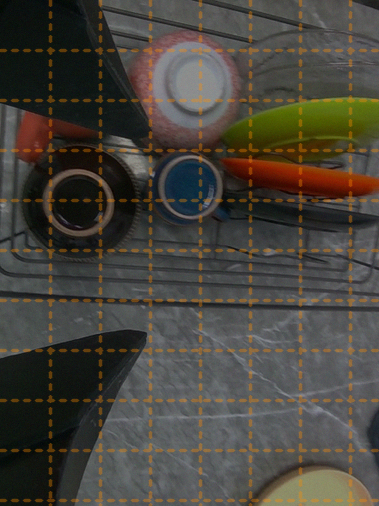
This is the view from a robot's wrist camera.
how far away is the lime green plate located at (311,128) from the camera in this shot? 26 centimeters
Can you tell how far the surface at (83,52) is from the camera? 8 centimeters
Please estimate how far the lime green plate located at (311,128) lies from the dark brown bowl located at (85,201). 19 centimeters
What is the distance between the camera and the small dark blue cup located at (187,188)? 26 centimeters
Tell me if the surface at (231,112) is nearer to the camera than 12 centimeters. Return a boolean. False
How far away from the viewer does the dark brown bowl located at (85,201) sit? 27 centimeters
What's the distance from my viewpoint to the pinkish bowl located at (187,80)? 27 centimeters
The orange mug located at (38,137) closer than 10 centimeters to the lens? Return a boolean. False
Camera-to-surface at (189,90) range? 27 centimeters
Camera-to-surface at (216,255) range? 39 centimeters
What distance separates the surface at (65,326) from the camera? 36 centimeters
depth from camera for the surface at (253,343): 42 centimeters
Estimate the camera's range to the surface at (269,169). 26 centimeters
